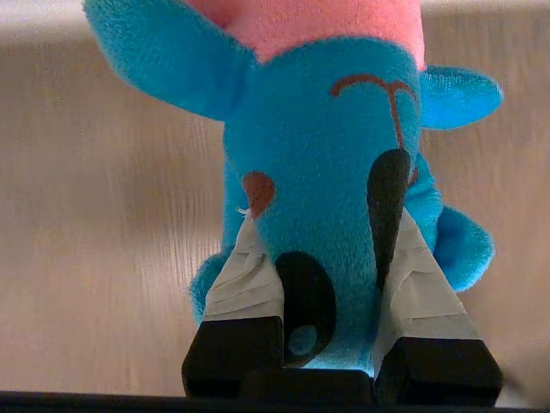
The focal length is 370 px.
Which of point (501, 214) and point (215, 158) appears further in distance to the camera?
point (501, 214)

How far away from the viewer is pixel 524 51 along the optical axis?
0.636m

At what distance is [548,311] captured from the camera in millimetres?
899

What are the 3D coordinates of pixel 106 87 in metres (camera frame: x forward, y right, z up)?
(0.447, -0.199, 0.141)

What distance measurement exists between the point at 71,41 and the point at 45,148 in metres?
0.127

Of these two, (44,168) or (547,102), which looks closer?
(44,168)

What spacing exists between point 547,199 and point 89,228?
0.901 metres

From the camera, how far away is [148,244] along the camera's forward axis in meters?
0.535

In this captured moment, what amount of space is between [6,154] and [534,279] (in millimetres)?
1052

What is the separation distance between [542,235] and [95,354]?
0.940 m

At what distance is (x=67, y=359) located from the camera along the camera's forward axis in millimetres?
558

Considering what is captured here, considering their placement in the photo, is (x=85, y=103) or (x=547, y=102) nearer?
(x=85, y=103)

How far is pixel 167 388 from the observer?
633 mm

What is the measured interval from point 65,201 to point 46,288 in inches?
5.14

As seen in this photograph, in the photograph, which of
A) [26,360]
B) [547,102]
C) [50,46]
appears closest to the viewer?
[50,46]

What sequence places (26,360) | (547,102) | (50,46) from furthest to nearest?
(547,102) > (26,360) > (50,46)

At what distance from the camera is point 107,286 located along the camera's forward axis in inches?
21.14

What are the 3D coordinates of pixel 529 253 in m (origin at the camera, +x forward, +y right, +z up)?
(0.823, 0.591, -0.110)

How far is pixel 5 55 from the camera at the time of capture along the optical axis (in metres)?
0.404

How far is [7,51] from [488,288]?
3.126 feet

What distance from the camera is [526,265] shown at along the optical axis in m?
0.831

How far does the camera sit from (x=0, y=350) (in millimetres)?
519

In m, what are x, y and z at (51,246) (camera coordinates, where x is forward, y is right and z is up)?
(0.491, -0.292, -0.053)
